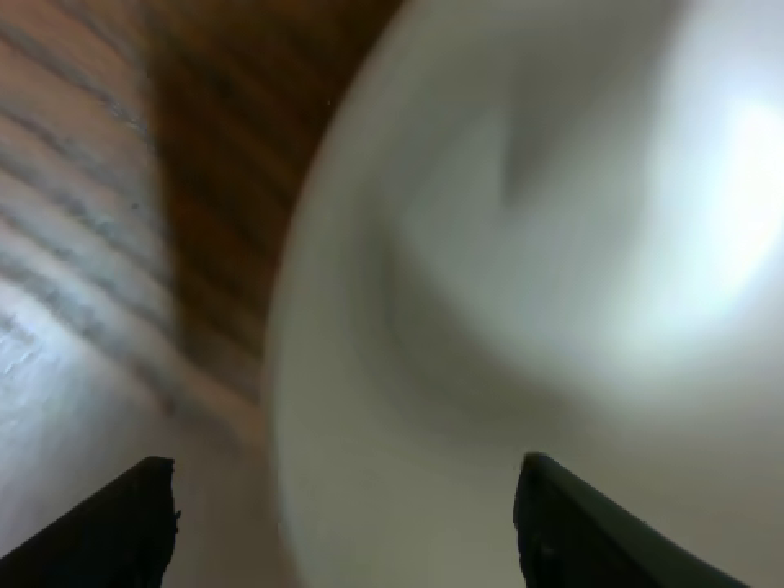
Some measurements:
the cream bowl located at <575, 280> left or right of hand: right
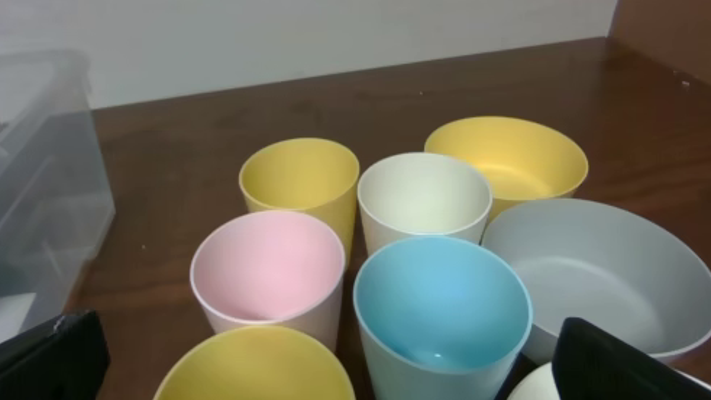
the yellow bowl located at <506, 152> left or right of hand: right
